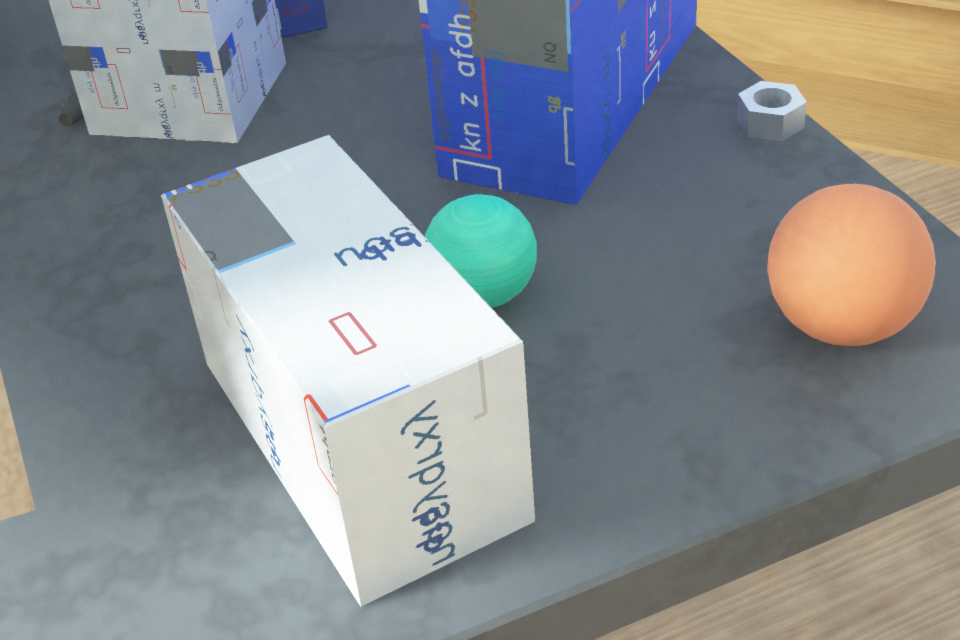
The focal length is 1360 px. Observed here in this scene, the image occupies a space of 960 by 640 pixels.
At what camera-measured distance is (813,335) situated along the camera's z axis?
474 mm

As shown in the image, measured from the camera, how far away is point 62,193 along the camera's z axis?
23.55 inches

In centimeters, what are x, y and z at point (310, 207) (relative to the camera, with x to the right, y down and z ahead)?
(-5.5, -3.6, 44.0)

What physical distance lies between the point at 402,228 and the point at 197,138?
0.23 metres

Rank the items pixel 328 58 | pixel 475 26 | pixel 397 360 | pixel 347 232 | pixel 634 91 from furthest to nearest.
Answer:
pixel 328 58 > pixel 634 91 > pixel 475 26 > pixel 347 232 > pixel 397 360

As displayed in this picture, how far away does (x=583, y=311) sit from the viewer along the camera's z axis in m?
0.51

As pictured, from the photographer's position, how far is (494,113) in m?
0.55

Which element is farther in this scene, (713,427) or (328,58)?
(328,58)

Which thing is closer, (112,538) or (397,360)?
(397,360)

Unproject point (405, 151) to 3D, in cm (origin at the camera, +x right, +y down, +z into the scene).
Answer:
(-3.3, -7.5, 60.4)

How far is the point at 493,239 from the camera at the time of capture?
48.9 cm

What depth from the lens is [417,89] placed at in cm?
64.4

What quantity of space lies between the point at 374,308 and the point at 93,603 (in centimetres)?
13.0

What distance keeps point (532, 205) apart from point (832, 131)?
5.666 ft

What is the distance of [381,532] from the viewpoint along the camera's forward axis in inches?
15.70

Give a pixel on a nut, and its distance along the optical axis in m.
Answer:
(771,111), 0.582 m

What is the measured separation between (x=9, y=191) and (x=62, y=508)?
20.3 cm

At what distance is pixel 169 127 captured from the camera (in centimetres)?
62.0
